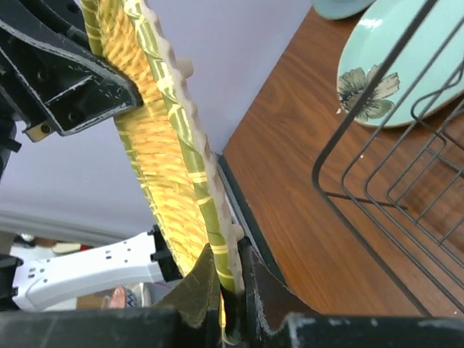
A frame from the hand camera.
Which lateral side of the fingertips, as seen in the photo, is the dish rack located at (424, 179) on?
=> Right.
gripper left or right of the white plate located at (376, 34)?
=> Left.
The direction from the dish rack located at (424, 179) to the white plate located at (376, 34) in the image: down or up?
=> Up.
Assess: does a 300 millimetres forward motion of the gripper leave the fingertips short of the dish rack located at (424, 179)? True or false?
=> False.
